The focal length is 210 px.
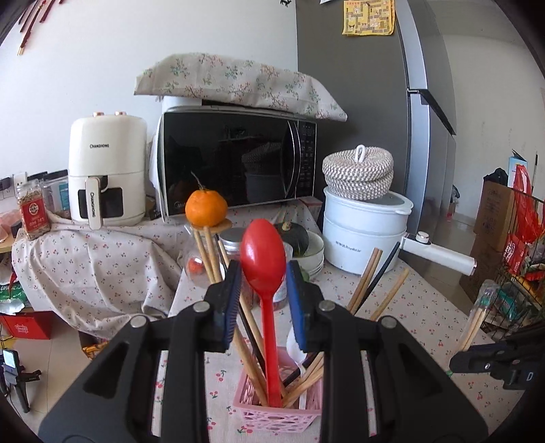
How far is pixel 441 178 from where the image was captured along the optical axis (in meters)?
0.630

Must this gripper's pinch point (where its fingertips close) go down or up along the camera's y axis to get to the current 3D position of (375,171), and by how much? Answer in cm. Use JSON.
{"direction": "up", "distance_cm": 11.7}

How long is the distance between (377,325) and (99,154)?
0.551 metres

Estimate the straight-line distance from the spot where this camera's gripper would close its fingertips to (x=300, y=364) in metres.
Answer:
0.111

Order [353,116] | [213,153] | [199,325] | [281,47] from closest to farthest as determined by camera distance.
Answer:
[199,325], [213,153], [353,116], [281,47]

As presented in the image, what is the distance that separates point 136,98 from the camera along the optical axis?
1.843 feet

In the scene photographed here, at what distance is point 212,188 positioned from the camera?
0.493 metres

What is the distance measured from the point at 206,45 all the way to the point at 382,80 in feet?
2.205

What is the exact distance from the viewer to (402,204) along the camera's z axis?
0.393 meters

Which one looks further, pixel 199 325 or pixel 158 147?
pixel 158 147

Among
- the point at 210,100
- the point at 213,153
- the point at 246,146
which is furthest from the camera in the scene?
the point at 246,146

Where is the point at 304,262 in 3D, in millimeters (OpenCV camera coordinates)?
(80, 92, 392)

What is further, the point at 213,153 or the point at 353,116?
the point at 353,116

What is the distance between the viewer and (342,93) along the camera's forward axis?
662 mm

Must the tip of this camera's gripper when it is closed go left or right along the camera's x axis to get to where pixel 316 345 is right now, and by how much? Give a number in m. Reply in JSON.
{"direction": "right", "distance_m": 0.020}

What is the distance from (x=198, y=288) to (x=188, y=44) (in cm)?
85.1

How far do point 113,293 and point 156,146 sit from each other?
383 mm

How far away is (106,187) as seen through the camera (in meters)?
0.393

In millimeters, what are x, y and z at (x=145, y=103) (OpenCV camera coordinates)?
(-424, -399, 587)

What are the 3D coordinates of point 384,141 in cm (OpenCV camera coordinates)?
(39.4, -23.8, 57.1)

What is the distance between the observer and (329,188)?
501mm

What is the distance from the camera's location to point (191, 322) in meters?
0.067

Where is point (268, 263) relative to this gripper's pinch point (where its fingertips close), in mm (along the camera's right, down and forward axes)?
(3, -7, -15)

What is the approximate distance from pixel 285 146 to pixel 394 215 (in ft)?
1.126

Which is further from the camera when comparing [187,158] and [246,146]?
[246,146]

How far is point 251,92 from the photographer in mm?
445

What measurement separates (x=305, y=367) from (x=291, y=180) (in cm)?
51.3
